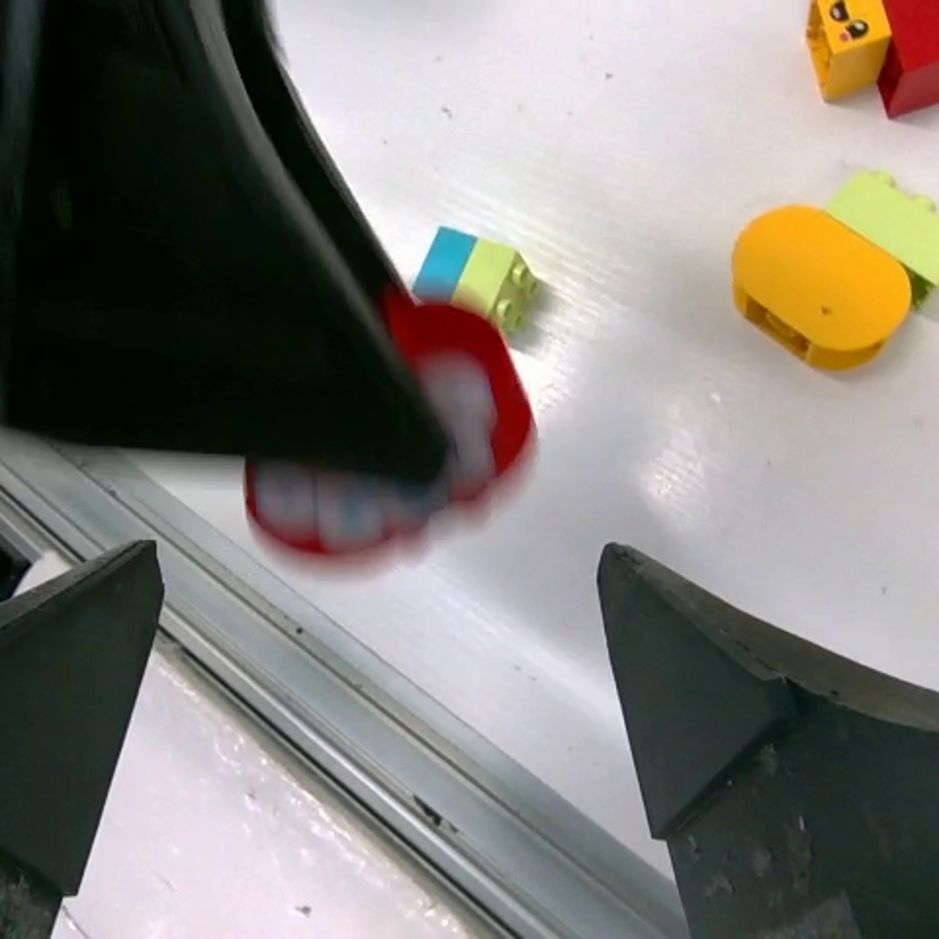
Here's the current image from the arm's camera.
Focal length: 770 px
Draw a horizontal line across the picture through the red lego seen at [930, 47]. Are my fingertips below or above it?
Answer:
Below.
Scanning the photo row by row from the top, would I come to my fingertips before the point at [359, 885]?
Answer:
Yes.
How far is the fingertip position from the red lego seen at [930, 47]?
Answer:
About 27.8cm.
